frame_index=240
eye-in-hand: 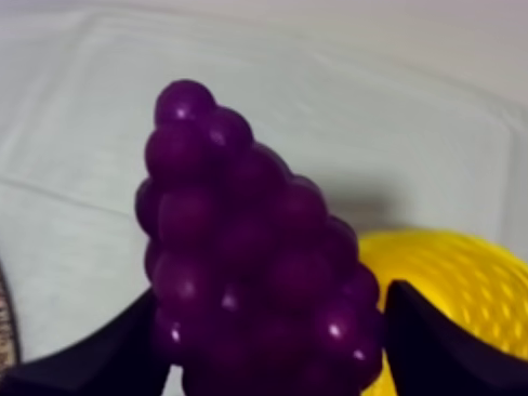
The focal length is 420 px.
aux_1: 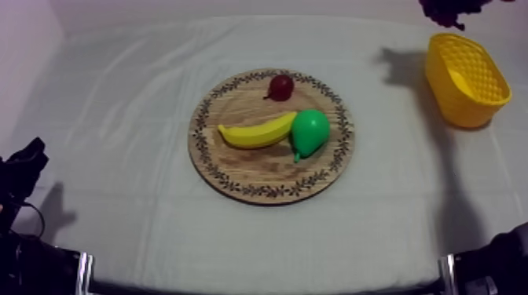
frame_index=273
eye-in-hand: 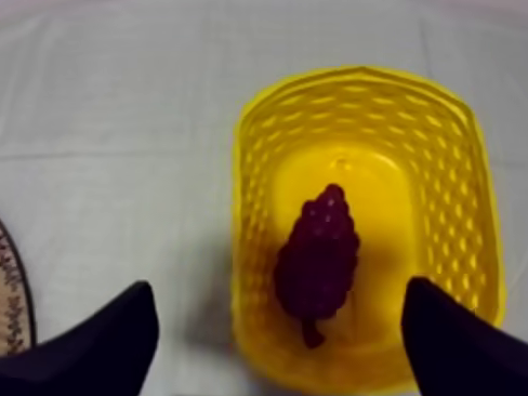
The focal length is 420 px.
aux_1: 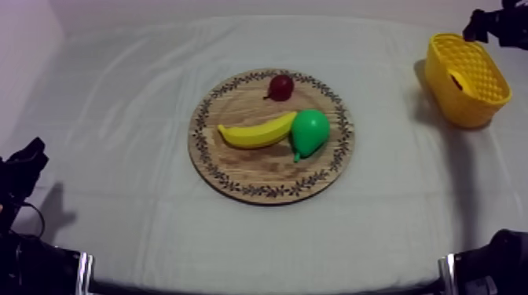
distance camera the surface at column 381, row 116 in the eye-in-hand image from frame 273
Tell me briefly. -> That's 12.7 inches.
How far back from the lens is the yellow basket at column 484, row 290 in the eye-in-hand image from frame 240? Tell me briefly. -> Close to 10.0 inches.
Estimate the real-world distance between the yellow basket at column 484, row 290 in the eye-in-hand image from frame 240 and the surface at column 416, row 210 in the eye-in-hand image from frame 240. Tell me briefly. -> I get 3.8 inches.
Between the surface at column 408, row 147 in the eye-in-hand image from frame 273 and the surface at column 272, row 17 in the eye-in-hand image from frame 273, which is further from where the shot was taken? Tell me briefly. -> The surface at column 272, row 17 in the eye-in-hand image from frame 273, it's more distant.
